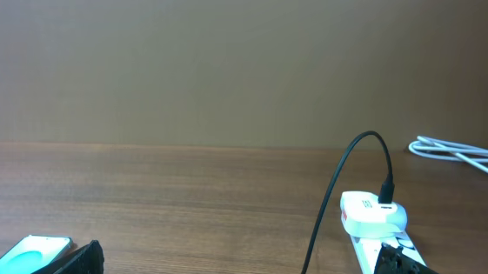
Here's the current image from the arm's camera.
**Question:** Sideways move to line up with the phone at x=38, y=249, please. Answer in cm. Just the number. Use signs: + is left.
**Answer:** 25.0

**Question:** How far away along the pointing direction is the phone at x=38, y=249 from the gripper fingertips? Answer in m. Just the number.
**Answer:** 0.193

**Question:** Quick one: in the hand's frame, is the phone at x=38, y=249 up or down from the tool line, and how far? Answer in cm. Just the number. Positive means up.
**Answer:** -17.7

